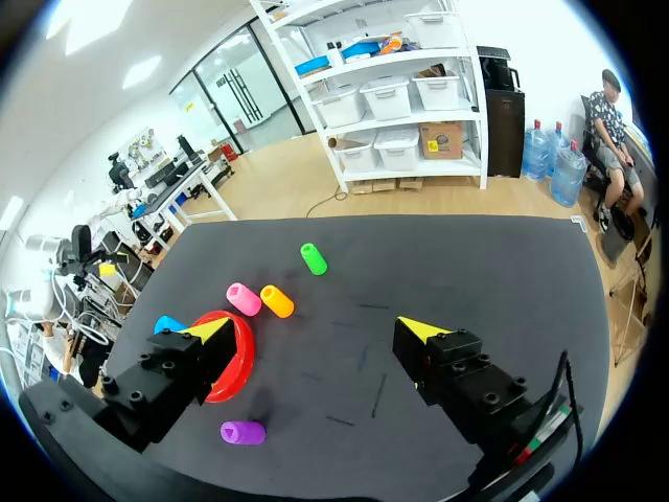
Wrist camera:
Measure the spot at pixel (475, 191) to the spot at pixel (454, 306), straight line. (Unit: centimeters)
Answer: 142.3 centimeters.
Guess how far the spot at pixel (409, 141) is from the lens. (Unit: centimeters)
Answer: 122.6 centimeters.
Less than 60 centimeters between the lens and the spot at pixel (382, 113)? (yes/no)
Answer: No.
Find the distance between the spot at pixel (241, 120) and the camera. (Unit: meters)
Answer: 3.275 meters.
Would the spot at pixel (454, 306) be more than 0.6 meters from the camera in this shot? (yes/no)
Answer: No.
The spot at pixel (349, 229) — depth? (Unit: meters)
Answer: 0.410 meters.
